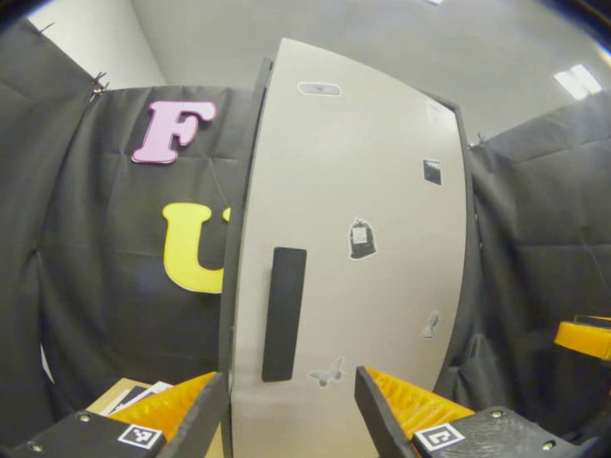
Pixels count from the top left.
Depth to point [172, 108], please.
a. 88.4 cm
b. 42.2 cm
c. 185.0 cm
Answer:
a
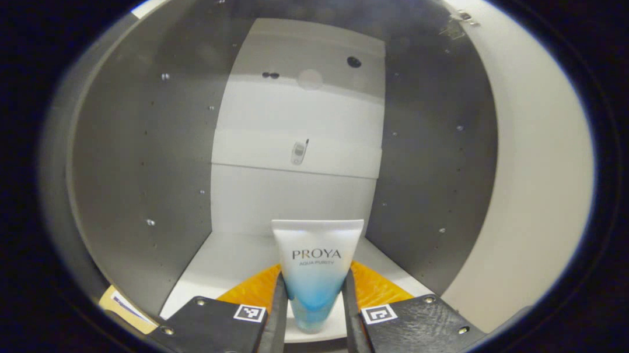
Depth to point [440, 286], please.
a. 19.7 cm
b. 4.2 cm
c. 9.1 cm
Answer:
a
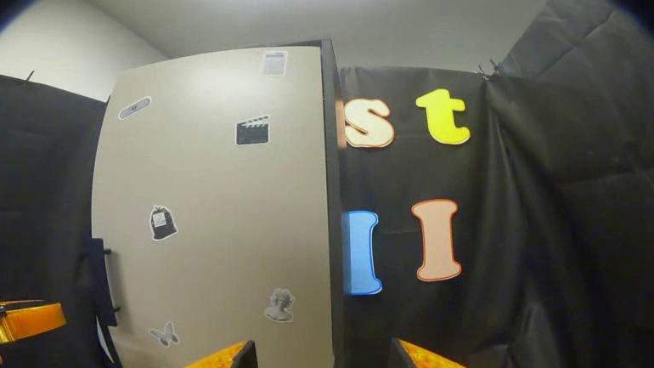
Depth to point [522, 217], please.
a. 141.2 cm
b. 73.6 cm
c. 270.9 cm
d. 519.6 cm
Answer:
b
